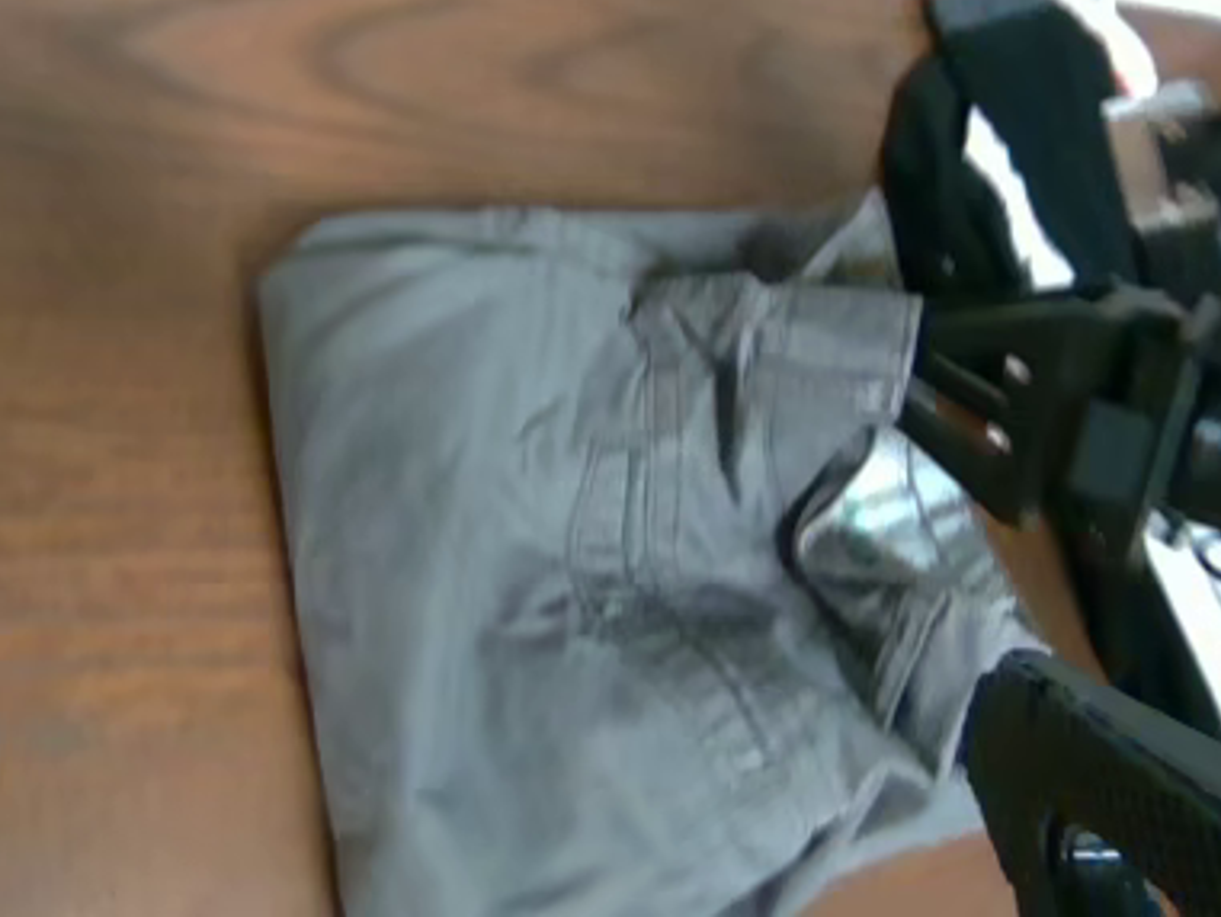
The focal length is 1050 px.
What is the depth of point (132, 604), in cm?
32.5
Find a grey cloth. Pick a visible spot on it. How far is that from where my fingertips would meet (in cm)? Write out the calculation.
Where the fingertips would meet: pixel (472, 710), depth ≈ 9.5 cm
Grey cloth: pixel (655, 607), depth ≈ 34.0 cm
Forward = object depth − fingertip depth = 34.0 − 9.5 = 24.5 cm
Right of the fingertips ≈ 5.7 cm
Down from the fingertips ≈ 5.3 cm
Straight-line distance = √(forward² + right² + down²) = √(24.5² + 5.7² + 5.3²) = 25.7 cm
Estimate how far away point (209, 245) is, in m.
0.38
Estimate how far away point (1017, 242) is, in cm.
56.5
